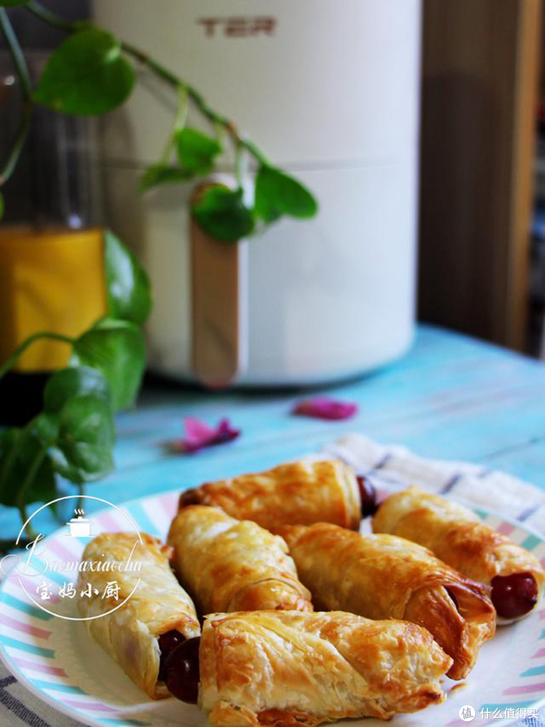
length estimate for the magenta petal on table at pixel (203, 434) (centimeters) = 3.8
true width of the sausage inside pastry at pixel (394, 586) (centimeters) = 3.2
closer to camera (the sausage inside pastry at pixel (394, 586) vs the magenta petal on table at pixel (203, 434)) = sausage inside pastry
